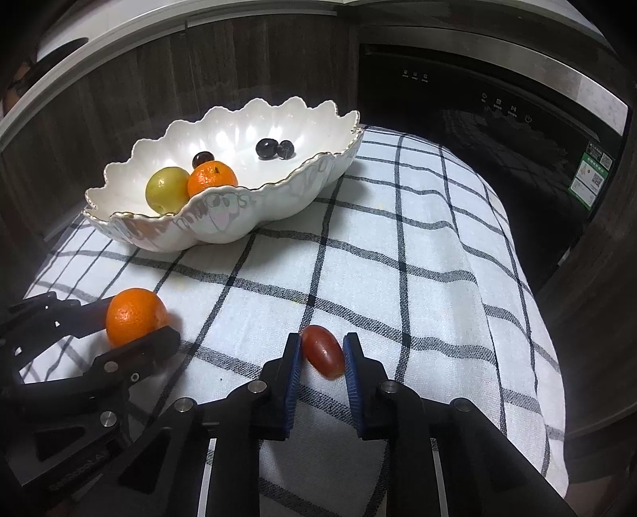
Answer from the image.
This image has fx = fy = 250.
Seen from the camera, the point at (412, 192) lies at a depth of 0.222 m.
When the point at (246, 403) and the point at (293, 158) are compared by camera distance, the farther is the point at (293, 158).
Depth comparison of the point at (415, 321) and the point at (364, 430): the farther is the point at (415, 321).
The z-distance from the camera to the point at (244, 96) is 0.446 m.
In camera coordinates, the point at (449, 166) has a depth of 0.254 m.
